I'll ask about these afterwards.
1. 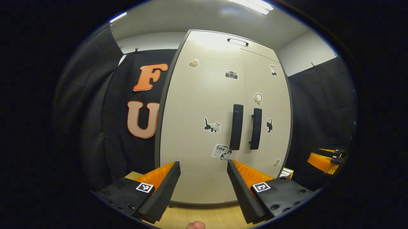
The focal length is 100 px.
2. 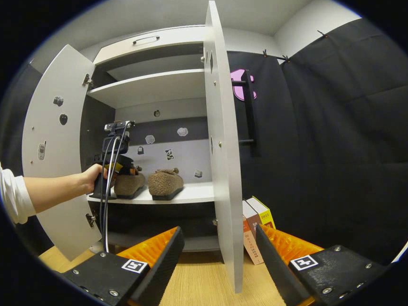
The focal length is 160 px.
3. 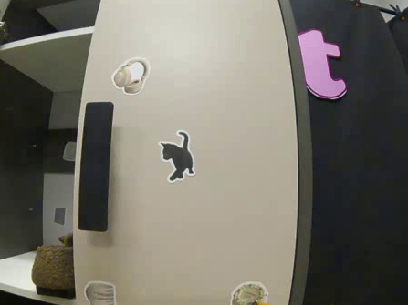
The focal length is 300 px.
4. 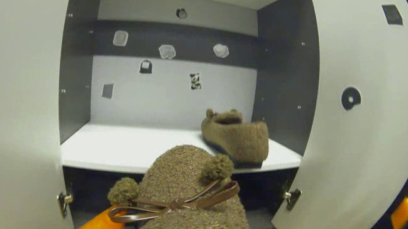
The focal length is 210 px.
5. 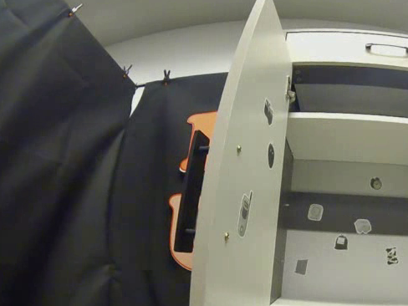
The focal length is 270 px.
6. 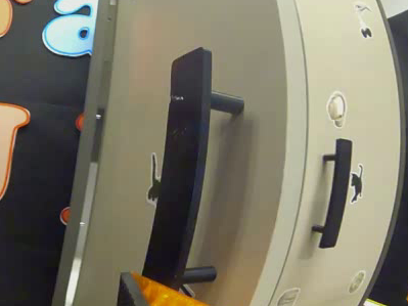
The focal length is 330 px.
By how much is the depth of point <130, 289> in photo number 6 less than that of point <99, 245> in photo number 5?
85 cm

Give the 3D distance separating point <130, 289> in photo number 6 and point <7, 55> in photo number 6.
88 cm

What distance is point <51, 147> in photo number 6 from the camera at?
79 cm

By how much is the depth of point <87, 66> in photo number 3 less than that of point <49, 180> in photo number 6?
41 cm

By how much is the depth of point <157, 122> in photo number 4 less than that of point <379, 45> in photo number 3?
19 cm

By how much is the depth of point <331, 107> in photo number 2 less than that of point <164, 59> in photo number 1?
37 cm

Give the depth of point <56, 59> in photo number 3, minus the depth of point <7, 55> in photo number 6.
-24 cm

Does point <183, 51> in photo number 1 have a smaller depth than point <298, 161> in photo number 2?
yes

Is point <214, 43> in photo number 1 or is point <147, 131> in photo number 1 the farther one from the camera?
point <147, 131> in photo number 1

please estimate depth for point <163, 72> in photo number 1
88 cm

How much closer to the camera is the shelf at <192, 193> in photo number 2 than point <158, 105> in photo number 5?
105 cm

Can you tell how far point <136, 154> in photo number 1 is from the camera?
73 cm

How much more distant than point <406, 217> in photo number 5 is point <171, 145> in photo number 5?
82 cm

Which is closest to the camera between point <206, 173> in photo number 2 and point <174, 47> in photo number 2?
point <174, 47> in photo number 2

